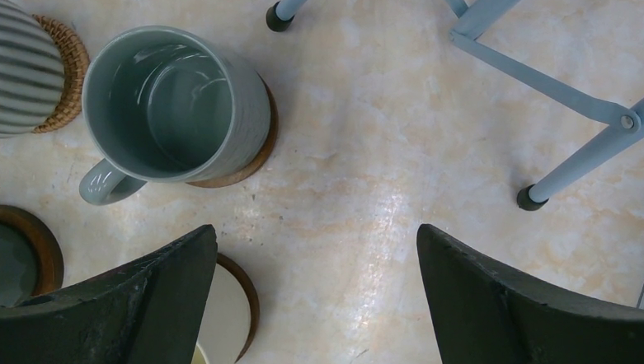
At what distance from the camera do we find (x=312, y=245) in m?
0.306

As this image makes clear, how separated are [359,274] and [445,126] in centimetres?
14.5

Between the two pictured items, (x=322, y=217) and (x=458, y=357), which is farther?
(x=322, y=217)

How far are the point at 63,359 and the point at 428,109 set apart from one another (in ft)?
0.933

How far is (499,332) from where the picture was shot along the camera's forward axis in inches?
3.19

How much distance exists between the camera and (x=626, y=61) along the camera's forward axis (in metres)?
0.287

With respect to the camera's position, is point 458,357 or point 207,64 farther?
point 207,64

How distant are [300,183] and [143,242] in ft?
0.480

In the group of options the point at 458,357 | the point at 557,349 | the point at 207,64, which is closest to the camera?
the point at 557,349

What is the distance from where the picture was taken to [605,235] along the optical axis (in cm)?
29.7

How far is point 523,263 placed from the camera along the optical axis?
301 millimetres

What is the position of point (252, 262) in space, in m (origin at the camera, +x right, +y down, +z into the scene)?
(-0.060, 0.069, 0.308)

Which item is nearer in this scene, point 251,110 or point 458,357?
point 458,357

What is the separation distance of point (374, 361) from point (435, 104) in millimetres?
228

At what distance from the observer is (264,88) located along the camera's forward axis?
0.279m

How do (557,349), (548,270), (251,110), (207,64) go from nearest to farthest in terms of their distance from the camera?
(557,349) < (251,110) < (207,64) < (548,270)

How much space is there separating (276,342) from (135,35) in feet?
0.848

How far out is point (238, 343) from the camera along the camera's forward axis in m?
0.271

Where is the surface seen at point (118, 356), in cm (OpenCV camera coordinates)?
(-4.4, 3.8, 7.7)

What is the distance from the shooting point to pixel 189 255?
0.383ft

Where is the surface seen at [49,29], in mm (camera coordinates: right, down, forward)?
(-224, -126, 292)

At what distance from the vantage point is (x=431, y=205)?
0.985 feet
